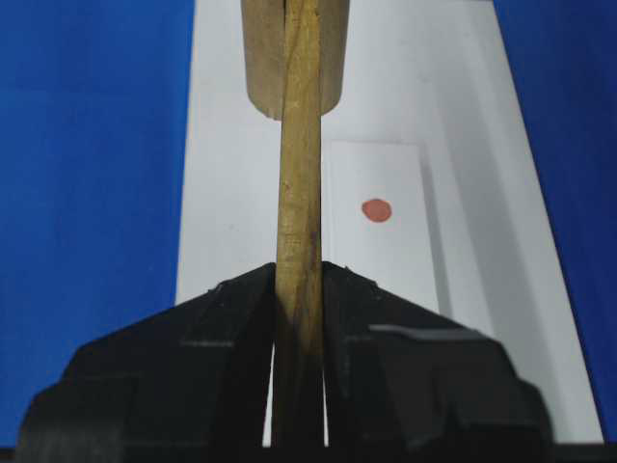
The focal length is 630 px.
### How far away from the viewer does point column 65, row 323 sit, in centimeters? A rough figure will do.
Its depth is about 34 cm.

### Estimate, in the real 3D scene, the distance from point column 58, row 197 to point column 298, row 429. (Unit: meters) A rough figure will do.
The distance is about 0.29 m.

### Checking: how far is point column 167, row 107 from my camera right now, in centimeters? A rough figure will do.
41 cm or so.

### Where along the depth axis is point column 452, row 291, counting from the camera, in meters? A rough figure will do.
0.36 m, roughly.

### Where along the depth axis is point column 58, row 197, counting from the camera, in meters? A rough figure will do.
Roughly 0.37 m.

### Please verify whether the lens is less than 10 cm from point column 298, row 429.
No

